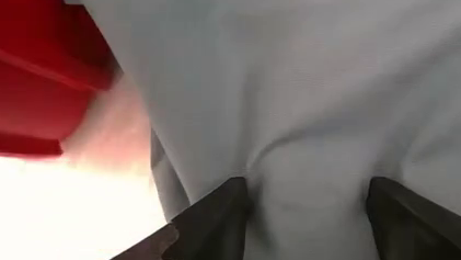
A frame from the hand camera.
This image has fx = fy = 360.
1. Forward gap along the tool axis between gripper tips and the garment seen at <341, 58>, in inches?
~0.8 in
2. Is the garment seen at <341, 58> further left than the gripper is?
No
